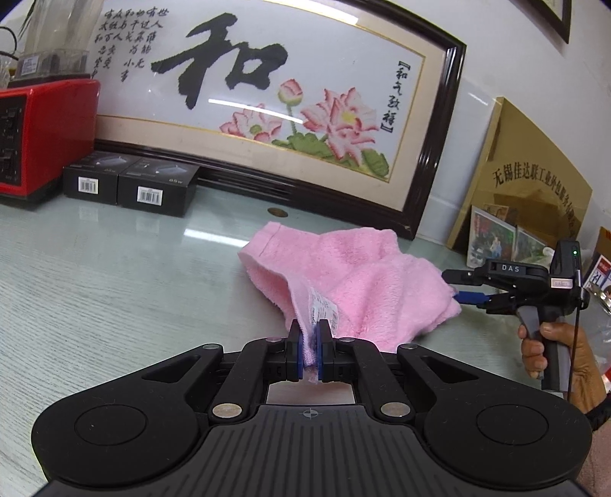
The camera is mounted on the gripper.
1. Camera-wise, the gold plaque at 535,184 or the surface at 89,104, which is closer?
That's the surface at 89,104.
2. The surface at 394,468: more than 3 centimetres from the lens or not? Return a boolean.
True
3. How far back from the lens is the surface at 230,69?
I'd estimate 41.1 centimetres.
4. How far does the camera sit from the surface at 526,85?
Approximately 48.6 centimetres.
5. For this image, determine the depth of the surface at 432,67.
Its depth is about 45.2 centimetres.
6. Find the depth of the surface at 495,356.
Depth: 32.2 centimetres.
7. please estimate depth for the surface at 170,239
The depth is 31.5 centimetres.
